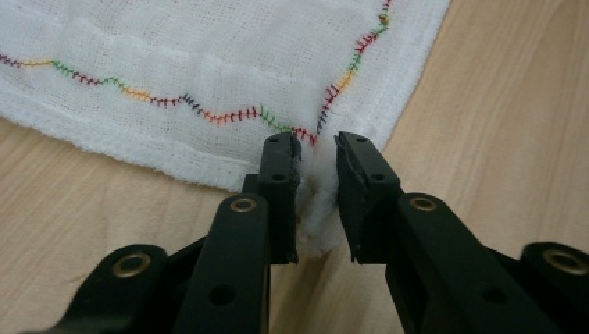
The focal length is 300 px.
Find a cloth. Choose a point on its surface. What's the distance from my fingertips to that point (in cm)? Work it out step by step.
Where the fingertips would meet: at (321, 184), depth ≈ 11.2 cm
Cloth: at (160, 81), depth ≈ 11.0 cm
Ahead = object depth - fingertip depth = 11.0 - 11.2 = -0.2 cm
Right of the fingertips ≈ -6.0 cm
Down from the fingertips ≈ -3.8 cm
Total distance = sqrt(ahead^2 + right^2 + down^2) = sqrt((-0.2)^2 + (-6.0)^2 + (-3.8)^2) = 7.1 cm
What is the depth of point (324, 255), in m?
0.099
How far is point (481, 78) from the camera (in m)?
0.131
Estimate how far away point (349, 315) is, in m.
0.098
